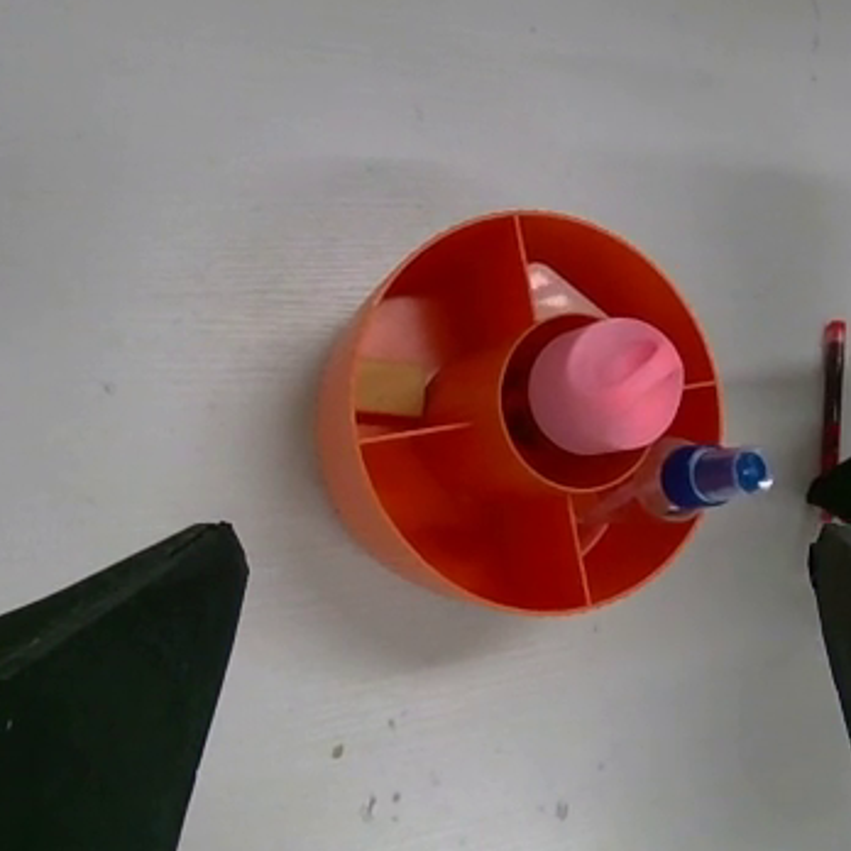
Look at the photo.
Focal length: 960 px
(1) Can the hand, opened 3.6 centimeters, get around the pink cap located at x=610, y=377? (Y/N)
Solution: N
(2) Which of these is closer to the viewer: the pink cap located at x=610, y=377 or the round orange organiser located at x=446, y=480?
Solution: The pink cap, by the look of it.
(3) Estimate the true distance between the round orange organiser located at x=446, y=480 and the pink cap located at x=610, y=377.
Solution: Looks like 118 millimeters.
